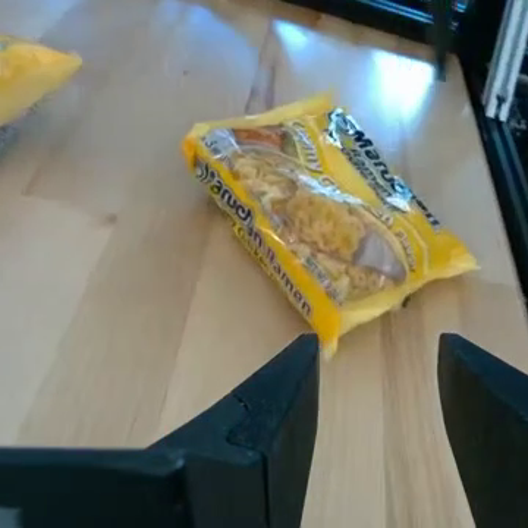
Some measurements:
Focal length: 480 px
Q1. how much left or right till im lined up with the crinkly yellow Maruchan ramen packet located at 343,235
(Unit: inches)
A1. 0.2 left

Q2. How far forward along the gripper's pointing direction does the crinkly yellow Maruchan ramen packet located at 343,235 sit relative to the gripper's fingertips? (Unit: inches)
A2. 4.7

